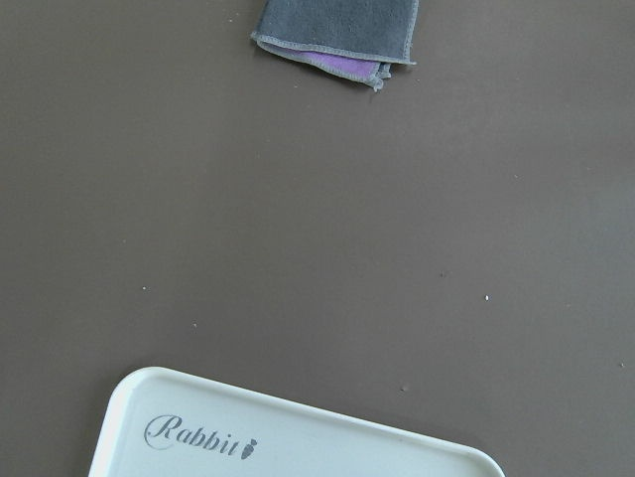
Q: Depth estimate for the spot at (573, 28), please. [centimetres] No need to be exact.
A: around 39 centimetres
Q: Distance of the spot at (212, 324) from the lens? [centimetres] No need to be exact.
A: around 37 centimetres
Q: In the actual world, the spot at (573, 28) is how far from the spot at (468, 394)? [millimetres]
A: around 320 millimetres
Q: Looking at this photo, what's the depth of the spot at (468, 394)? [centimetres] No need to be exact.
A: around 35 centimetres
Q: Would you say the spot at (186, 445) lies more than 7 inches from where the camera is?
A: yes
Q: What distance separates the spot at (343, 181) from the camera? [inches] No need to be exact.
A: around 15 inches
